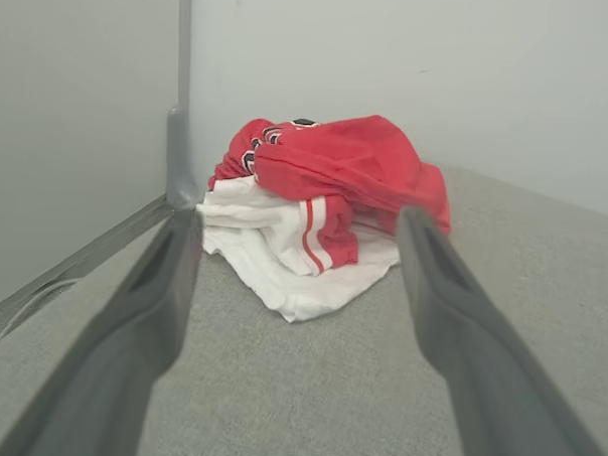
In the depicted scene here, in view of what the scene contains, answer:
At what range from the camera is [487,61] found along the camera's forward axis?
0.62m

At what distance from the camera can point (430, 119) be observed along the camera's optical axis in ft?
2.27

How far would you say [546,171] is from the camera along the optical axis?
0.65 m

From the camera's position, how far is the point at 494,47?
61.0 centimetres

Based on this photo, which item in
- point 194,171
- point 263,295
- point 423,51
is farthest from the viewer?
point 194,171

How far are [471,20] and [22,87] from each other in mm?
578

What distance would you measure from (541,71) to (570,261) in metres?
0.32

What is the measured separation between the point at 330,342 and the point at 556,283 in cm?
17.9

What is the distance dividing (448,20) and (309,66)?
22.2 cm

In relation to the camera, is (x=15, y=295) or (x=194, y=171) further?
(x=194, y=171)

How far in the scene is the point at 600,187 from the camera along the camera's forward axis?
0.62 m

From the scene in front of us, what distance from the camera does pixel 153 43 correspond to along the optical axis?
30.38 inches

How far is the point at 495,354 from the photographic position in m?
0.07

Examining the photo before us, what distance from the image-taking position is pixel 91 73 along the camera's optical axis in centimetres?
69.3

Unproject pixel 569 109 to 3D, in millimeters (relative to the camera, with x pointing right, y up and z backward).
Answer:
(333, 149, -599)

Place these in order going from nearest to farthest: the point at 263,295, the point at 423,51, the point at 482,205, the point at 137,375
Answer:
the point at 137,375 < the point at 263,295 < the point at 482,205 < the point at 423,51

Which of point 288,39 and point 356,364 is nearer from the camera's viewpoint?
point 356,364

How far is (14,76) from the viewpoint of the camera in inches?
23.44

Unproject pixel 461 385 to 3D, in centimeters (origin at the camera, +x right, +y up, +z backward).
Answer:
(2.4, -2.4, -7.6)

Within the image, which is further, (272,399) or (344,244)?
(344,244)

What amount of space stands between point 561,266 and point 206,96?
2.225 ft

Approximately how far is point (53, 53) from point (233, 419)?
572 mm

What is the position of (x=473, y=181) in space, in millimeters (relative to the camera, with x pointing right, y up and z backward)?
(171, 47, -494)
